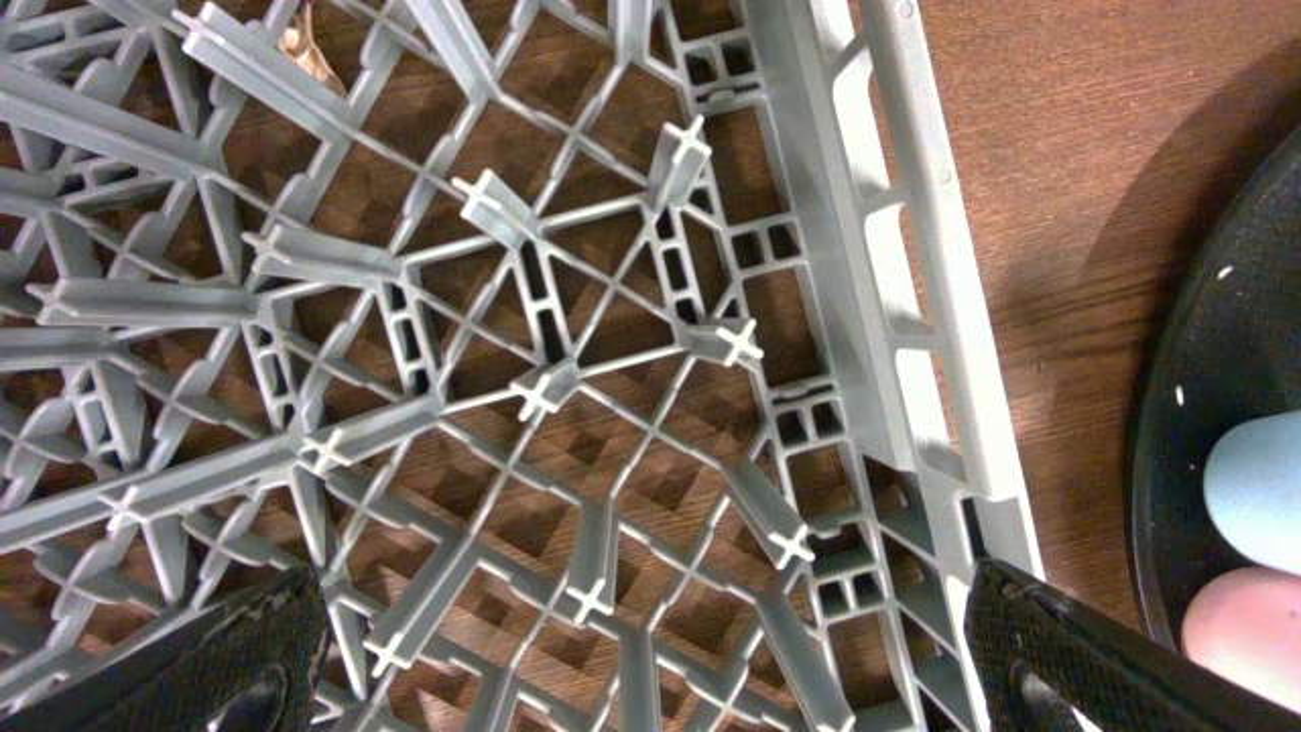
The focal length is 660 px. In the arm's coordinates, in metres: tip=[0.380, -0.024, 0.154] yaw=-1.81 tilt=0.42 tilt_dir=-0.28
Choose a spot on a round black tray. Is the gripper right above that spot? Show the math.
Round black tray: at (1226, 364)
Spot straight below the gripper: (642, 443)
Offset right in the image ≈ 0.235 m
Offset up in the image ≈ 0.031 m
Image right, in the arm's axes = (cos(yaw), sin(yaw)) = (cos(-1.81), sin(-1.81)) = (-0.237, -0.972)
Image up, in the arm's axes = (-sin(yaw), cos(yaw)) = (0.972, -0.237)
Move = offset right × image right + offset up × image up = 0.235 × (-0.237, -0.972) + 0.031 × (0.972, -0.237) = (-0.026, -0.236) m
Goal = tip + move = (0.380, -0.024) + (-0.026, -0.236) = (0.354, -0.260) m
Length of the move = √((-0.026)² + (-0.236)²) = 0.237 m
Lined up (within 0.02 m)? 0.237 ≥ 0.02, so no
